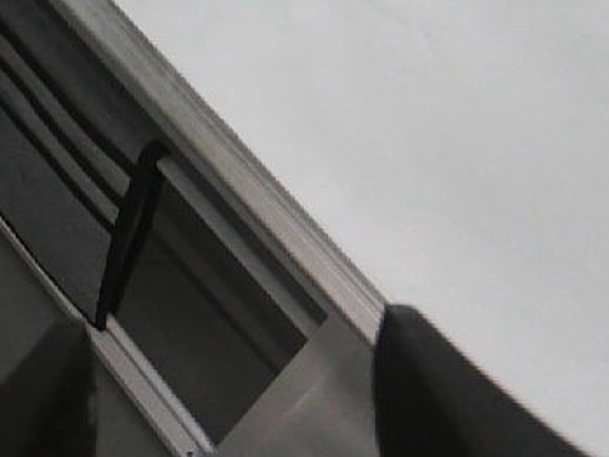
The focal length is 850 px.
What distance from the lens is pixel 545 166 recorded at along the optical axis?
12.78 inches

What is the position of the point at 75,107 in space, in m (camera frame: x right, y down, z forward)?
(-0.144, -0.076, 0.526)

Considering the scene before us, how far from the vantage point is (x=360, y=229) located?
0.36 meters

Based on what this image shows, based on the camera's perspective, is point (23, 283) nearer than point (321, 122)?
No

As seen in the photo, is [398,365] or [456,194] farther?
[456,194]

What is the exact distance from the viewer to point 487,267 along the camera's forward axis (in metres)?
0.34

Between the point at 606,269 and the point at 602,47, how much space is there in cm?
8.0

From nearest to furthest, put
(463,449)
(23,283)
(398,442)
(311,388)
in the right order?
(463,449) → (398,442) → (311,388) → (23,283)

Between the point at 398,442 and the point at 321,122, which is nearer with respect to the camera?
the point at 398,442

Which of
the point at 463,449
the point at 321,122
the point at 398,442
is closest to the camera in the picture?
the point at 463,449

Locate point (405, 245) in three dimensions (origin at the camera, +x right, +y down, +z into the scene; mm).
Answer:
(41, 6, 354)

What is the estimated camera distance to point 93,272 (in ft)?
2.13

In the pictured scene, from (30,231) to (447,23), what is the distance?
1.590 feet

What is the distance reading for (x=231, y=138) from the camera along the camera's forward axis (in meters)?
0.38

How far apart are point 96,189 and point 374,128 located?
270 millimetres

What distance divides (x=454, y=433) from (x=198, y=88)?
31.4cm

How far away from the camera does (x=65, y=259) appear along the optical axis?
0.68 meters

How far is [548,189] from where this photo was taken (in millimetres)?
326

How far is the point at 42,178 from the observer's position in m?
0.62

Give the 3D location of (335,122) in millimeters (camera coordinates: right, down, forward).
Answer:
(13, -44, 357)

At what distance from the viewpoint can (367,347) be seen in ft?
1.21

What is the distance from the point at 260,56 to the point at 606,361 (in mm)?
181

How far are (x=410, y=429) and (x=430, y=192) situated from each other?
0.25 meters
